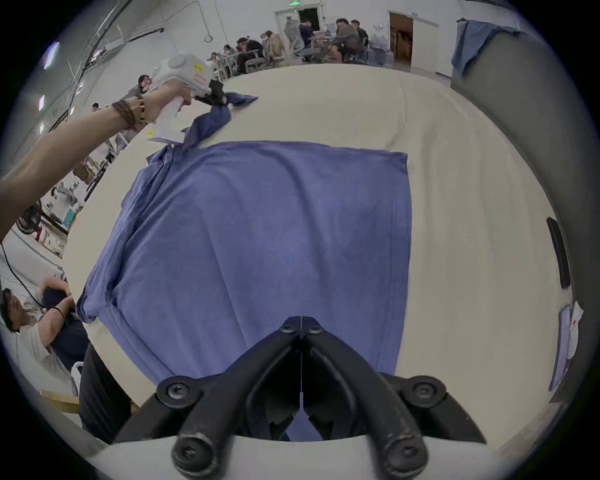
depth of the spot at (297, 231)
7.2 inches.

is the spot at (249, 145) further away than 6 inches from cam
Answer yes or no.
Yes.

Going by depth from the camera, is the spot at (327, 95) the nearer one relative to the spot at (378, 245)? Answer yes or no.
No.

Let me know the depth of the spot at (413, 338).
4.7 inches.

what is distance of the spot at (360, 333) to the camera
5.1 inches.

Need depth of the spot at (430, 302) from the camera.
5.1 inches.

Distance between the spot at (413, 338) and the spot at (430, 302) please
1.5 inches.

